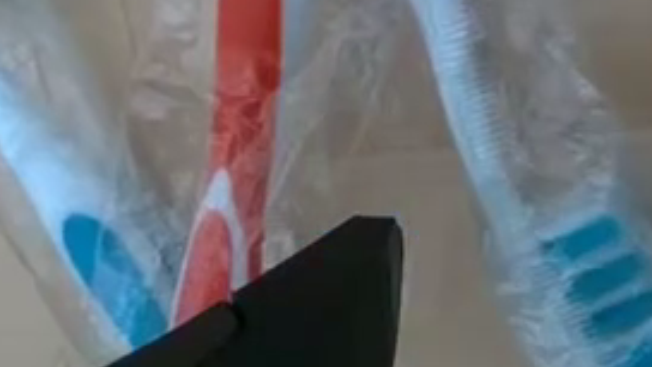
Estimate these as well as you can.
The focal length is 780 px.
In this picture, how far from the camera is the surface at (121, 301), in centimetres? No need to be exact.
The camera is 13 centimetres from the surface at (121, 301).
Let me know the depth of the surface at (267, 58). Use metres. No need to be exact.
Approximately 0.11 metres.
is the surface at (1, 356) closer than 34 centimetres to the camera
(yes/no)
yes
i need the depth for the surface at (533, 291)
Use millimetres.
105 millimetres from the camera.
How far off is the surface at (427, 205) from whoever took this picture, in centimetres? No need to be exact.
Looks like 11 centimetres.
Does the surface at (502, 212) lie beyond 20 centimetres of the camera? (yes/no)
no
